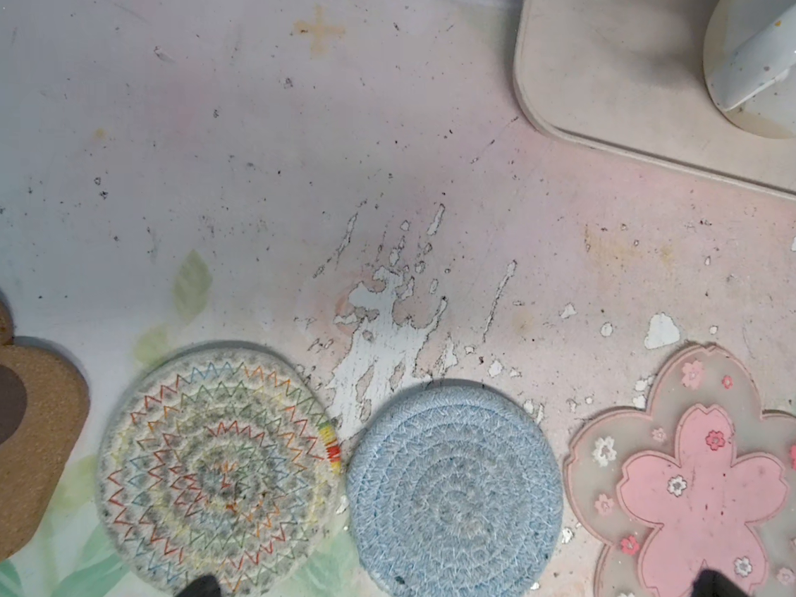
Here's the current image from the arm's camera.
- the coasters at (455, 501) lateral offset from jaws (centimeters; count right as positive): +0.2
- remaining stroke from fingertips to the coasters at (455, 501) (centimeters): 10.8
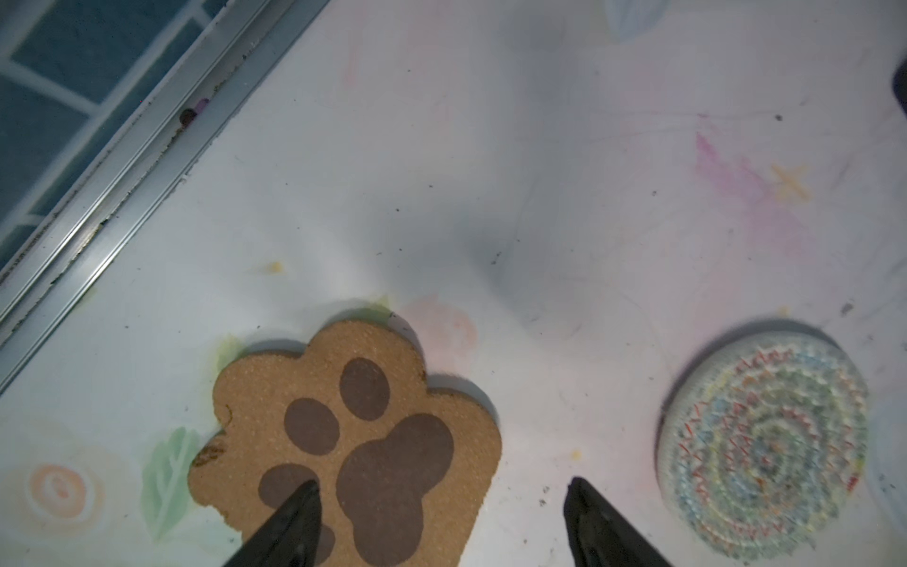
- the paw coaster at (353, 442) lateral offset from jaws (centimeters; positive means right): -3.8
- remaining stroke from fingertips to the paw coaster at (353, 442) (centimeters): 4.0
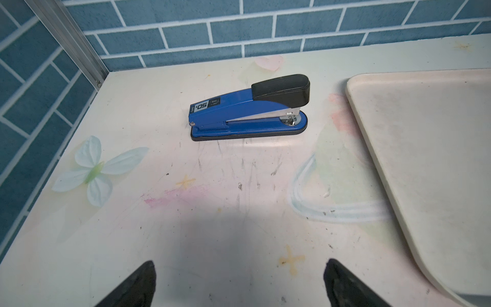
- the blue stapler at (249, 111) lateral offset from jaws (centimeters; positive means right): +1.4
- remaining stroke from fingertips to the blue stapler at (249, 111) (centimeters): 14.5
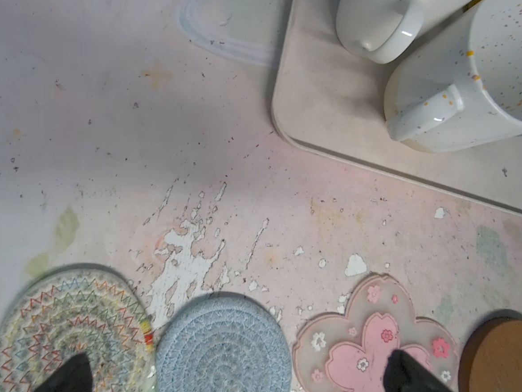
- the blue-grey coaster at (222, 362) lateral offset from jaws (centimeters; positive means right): -1.0
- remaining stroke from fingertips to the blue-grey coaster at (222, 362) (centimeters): 9.2
